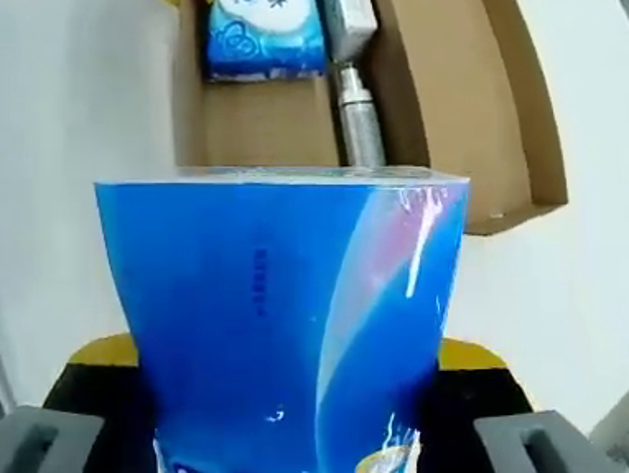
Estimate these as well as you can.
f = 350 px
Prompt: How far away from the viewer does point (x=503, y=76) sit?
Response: 281 millimetres

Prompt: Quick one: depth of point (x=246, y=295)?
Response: 75 millimetres

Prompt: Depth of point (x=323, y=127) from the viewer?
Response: 294 millimetres

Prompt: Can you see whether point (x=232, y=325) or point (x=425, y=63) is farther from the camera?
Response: point (x=425, y=63)

